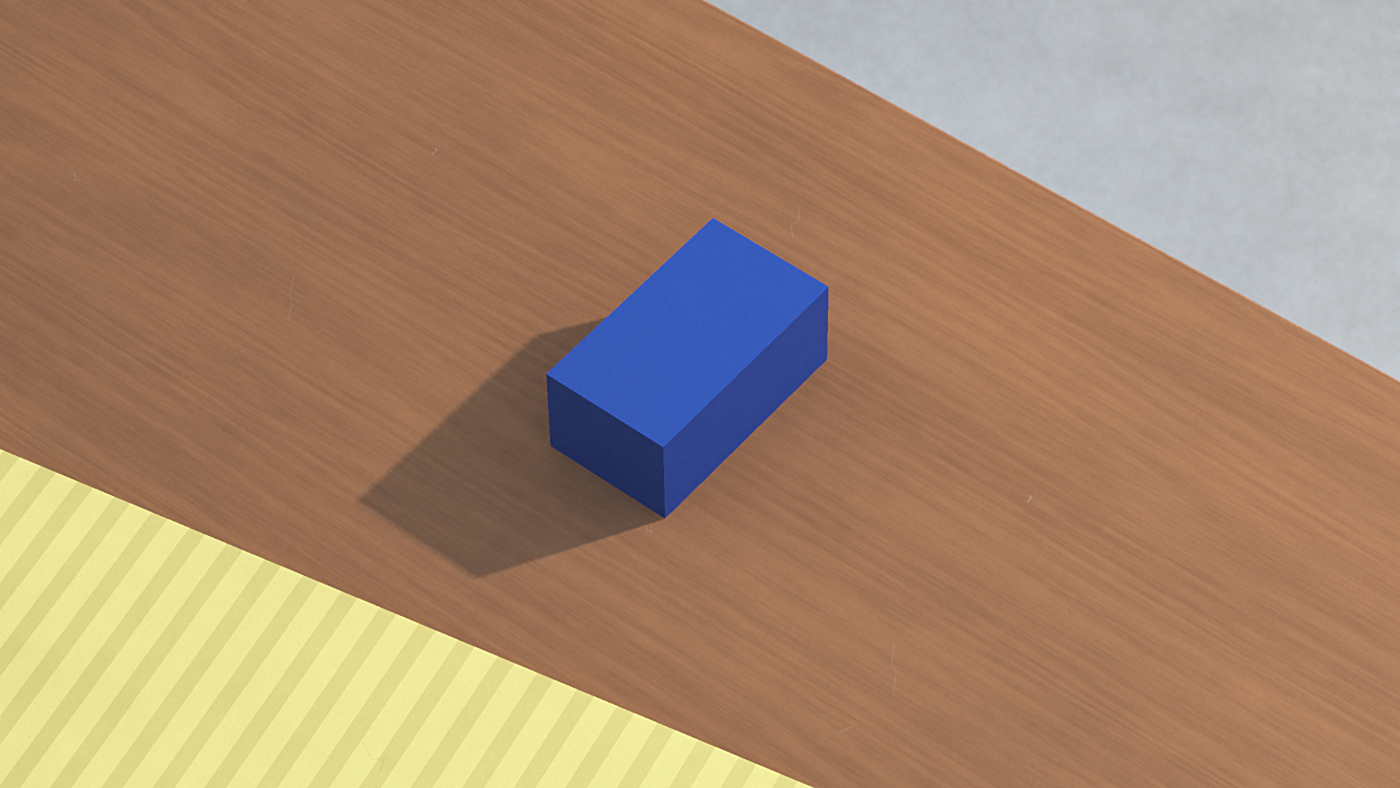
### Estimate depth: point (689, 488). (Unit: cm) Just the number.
93.9

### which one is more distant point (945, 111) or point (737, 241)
point (945, 111)

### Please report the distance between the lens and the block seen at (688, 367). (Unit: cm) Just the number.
93.2

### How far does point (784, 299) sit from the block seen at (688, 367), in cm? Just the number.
2.9

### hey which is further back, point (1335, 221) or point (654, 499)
point (1335, 221)

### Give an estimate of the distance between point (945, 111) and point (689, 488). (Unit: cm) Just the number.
108.6

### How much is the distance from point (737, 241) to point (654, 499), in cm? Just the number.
6.3

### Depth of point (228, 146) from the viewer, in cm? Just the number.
100.9

